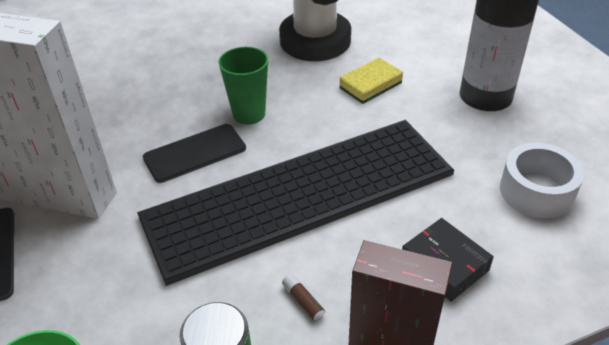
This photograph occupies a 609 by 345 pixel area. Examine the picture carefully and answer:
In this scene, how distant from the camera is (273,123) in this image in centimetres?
100.8

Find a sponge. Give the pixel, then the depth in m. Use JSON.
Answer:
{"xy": [370, 80], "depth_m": 1.046}

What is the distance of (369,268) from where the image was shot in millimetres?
581

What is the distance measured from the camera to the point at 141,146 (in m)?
0.974

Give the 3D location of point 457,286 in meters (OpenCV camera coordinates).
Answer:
(0.181, 0.135, 0.740)

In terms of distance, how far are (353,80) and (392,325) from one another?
0.527 meters

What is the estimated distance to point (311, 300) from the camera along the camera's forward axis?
2.431 feet

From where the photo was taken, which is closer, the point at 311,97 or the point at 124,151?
the point at 124,151

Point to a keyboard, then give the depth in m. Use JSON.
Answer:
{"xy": [288, 199], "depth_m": 0.862}

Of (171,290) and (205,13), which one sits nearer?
(171,290)

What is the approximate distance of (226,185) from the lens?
88.5cm

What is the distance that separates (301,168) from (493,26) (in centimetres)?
35.1

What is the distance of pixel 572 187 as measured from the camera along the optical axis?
82.3 centimetres

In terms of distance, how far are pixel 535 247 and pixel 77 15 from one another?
97.9 centimetres

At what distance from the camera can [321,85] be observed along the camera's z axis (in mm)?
1080

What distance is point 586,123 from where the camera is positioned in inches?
39.02

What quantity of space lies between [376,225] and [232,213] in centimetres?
19.7

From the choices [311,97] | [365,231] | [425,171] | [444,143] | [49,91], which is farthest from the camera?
[311,97]

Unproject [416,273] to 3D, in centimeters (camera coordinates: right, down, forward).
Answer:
(10.3, 9.3, 57.6)
